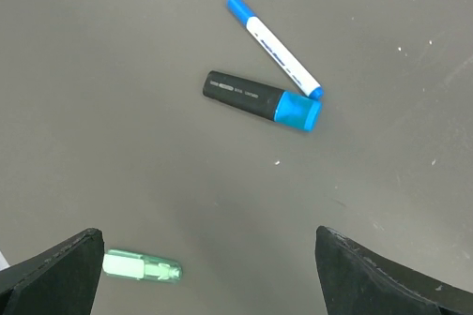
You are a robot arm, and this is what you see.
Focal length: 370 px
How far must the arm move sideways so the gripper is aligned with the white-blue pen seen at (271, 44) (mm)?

right by 54 mm

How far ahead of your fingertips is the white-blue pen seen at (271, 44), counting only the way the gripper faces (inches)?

8.6 in

